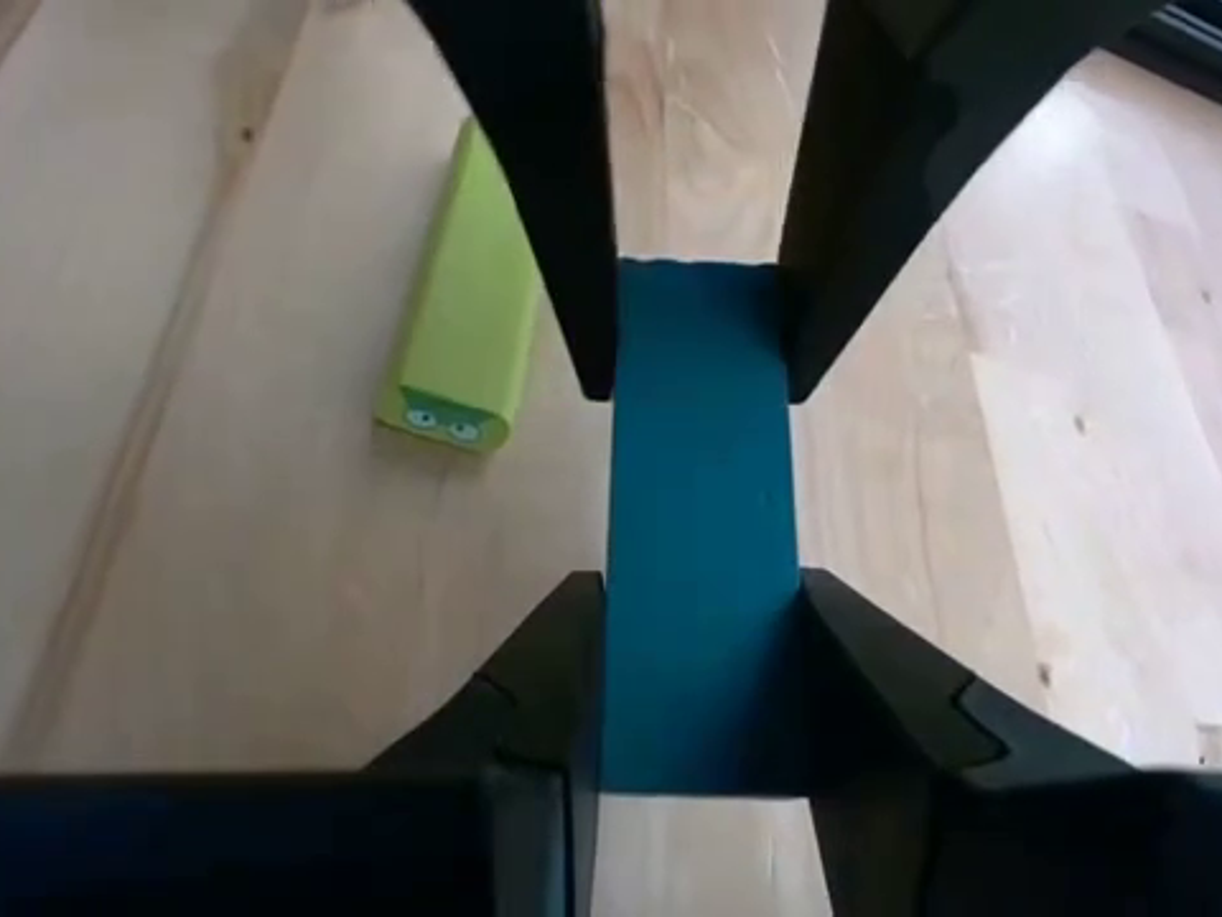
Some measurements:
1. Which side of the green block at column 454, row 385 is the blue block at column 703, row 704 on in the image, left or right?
Right
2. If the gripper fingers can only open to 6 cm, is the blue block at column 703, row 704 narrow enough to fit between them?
Yep
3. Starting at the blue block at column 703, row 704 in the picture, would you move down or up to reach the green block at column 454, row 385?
Up
